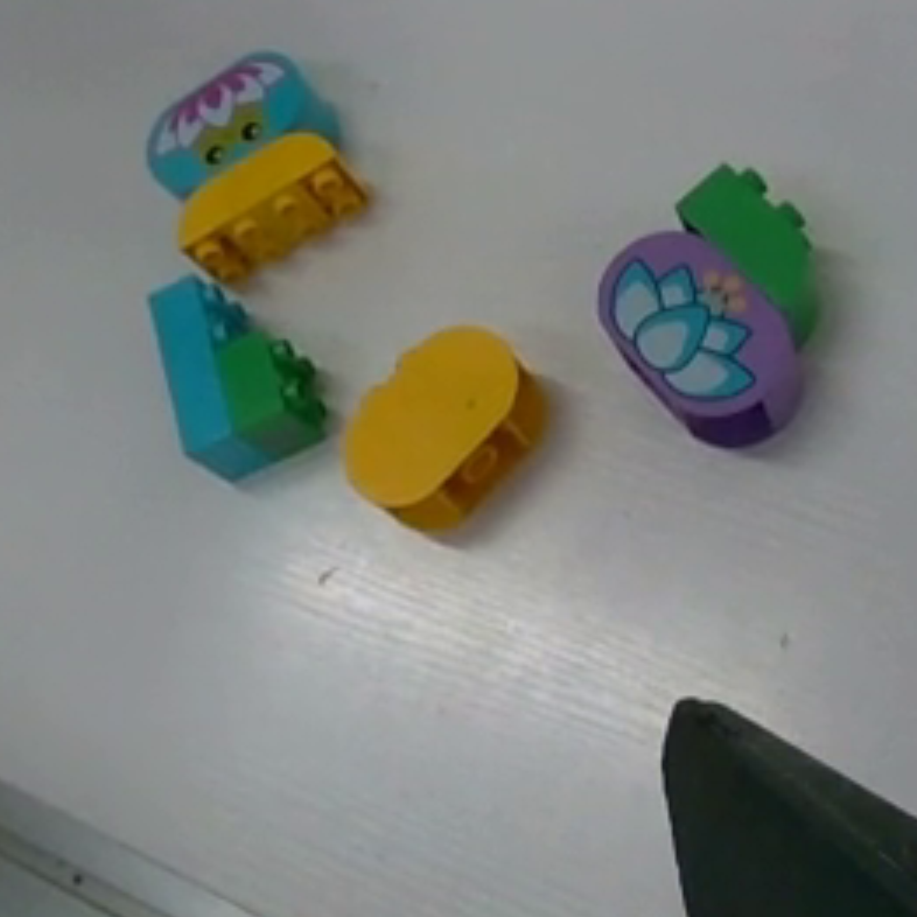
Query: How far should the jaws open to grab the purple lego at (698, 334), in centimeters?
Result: About 4 centimeters, judging by the image.
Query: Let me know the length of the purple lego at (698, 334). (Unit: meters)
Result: Estimated 0.07 meters.
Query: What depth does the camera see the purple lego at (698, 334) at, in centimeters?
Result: I'd estimate 38 centimeters.
